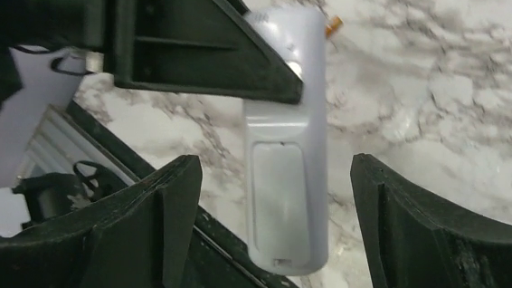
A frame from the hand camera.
Q: Need the left-right offset of the small orange-copper cylindrical battery at (335,24) wrt the fingertips.
a: 62 mm to the right
b: 62 mm to the left
A: a
Q: Along the line the hand is pointing, how far ahead of the fingertips does the slim white plastic remote control at (286,178) lie?
A: 10 mm
Q: Exercise: find the lateral displacement from the fingertips to the slim white plastic remote control at (286,178).
A: 4 mm to the right
Q: How much does the wrist need to advance for the fingertips to be even with the small orange-copper cylindrical battery at (335,24)?
a: 150 mm
b: 274 mm
c: 82 mm
A: b
